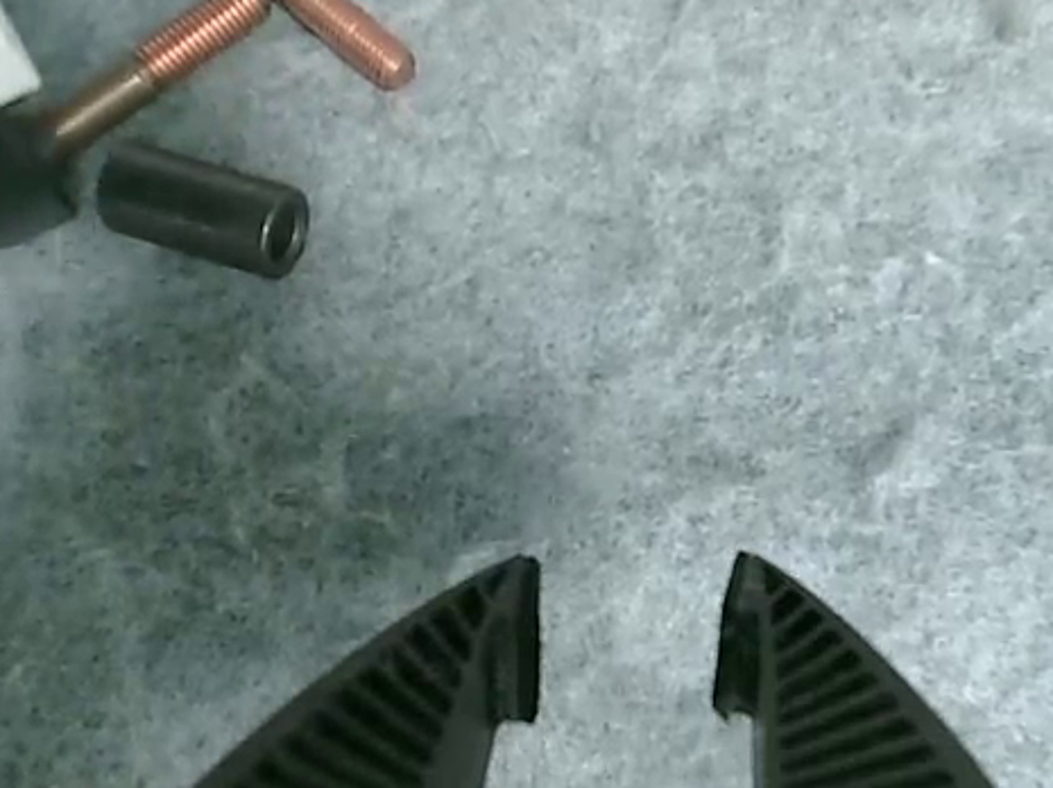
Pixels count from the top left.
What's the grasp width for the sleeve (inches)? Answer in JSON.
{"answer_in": 0.7}
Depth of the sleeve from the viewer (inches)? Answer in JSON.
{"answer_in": 7.4}
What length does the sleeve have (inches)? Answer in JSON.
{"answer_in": 1.5}
